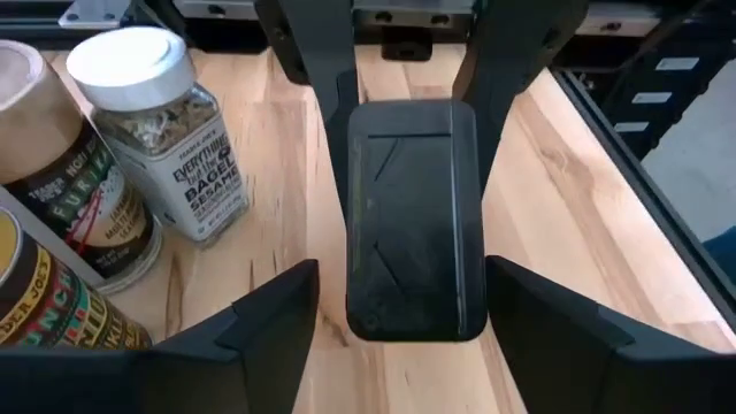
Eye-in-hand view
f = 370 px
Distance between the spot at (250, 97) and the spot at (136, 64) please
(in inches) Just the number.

6.7

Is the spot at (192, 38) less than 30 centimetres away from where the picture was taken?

Yes.

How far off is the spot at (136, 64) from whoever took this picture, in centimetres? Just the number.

14.4

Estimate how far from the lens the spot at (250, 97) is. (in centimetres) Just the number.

31.1

